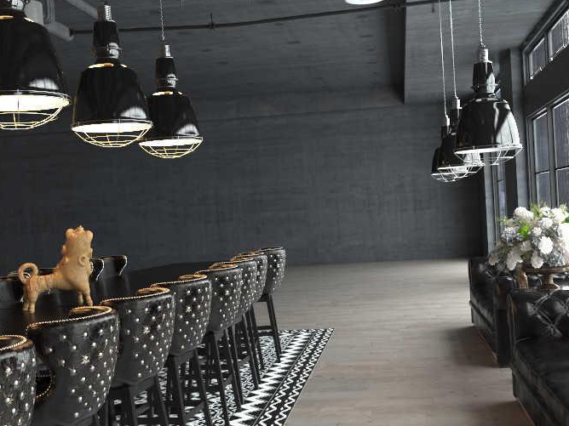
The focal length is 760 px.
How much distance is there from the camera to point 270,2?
34.7 ft

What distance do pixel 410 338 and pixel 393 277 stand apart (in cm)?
664

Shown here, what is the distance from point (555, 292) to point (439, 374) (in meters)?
1.45

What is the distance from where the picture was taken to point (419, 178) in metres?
18.6

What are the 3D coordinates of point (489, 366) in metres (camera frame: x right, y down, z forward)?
(1.78, 1.33, 6.47)

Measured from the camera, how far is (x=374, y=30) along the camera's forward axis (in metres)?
12.6

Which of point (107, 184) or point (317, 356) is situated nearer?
point (317, 356)

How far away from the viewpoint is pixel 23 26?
422cm

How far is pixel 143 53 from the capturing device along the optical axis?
13.3 metres

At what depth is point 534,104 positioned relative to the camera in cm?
1110

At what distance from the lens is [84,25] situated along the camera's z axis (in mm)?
11267

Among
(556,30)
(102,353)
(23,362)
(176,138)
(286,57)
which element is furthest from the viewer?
(286,57)

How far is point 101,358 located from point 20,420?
641mm

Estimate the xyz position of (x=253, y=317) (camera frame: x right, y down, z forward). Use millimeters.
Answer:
(-281, 951, 6839)

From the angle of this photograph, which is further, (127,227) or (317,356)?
(127,227)

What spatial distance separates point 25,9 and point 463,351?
520cm

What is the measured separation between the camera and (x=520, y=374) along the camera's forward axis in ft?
15.9

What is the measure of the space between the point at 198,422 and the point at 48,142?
16114 mm

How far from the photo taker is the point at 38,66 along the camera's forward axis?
4.21 m

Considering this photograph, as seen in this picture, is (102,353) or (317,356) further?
(317,356)

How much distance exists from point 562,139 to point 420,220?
8887 millimetres

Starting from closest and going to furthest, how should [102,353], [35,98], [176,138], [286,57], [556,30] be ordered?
[102,353]
[35,98]
[176,138]
[556,30]
[286,57]

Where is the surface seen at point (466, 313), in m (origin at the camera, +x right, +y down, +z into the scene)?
(2.31, 1.28, 9.51)
